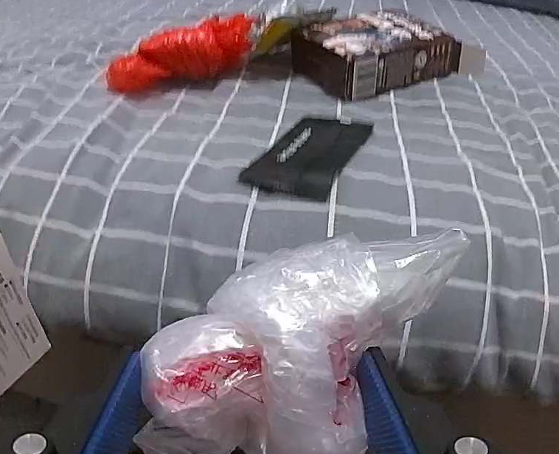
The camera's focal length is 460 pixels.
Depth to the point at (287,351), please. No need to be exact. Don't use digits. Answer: Ten centimetres
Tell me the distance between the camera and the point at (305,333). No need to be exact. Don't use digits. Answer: Ten centimetres
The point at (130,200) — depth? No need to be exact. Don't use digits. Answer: Twenty-eight centimetres
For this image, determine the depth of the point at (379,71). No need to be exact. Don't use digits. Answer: Thirty-nine centimetres
